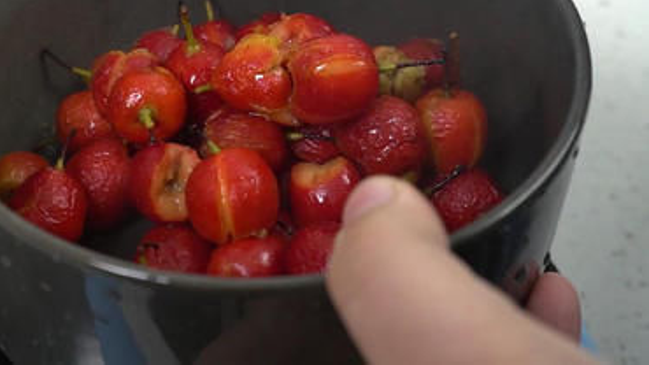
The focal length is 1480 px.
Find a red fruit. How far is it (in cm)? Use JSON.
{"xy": [385, 139], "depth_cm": 34.3}
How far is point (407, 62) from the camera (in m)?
0.362
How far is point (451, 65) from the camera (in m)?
0.365
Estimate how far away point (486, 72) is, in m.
0.361
